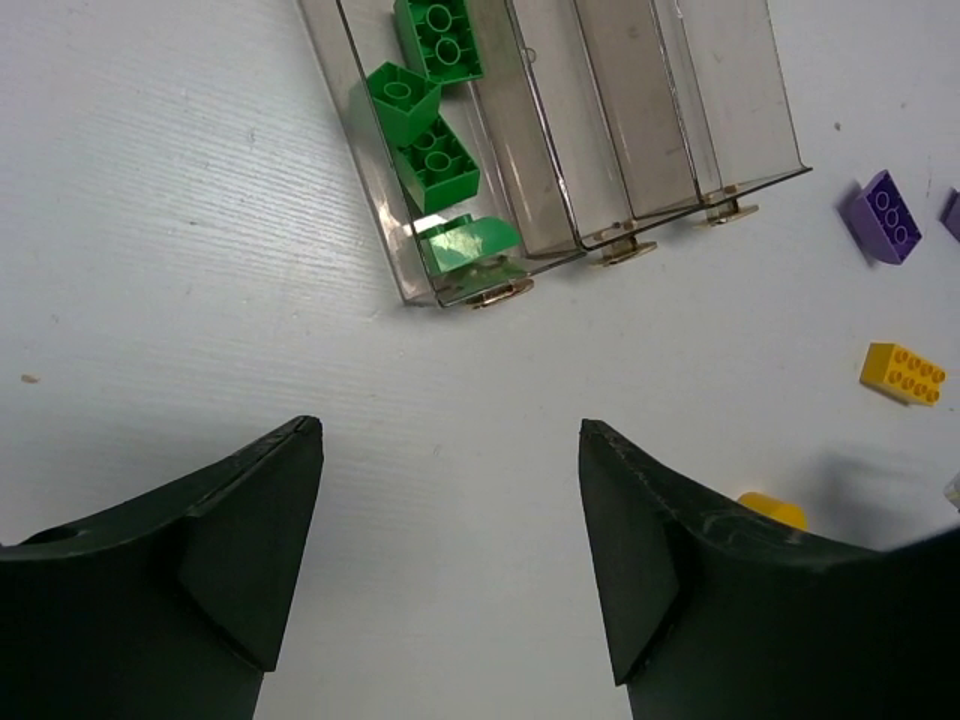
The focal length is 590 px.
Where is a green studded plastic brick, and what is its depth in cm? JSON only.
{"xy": [435, 30], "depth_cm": 29.3}
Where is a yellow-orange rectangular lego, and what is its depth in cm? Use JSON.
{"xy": [894, 371], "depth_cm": 44.0}
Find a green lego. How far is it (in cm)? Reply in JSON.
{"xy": [438, 173], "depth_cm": 29.4}
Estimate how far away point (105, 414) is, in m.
0.277
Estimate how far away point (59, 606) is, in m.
0.056
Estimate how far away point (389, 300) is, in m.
0.321
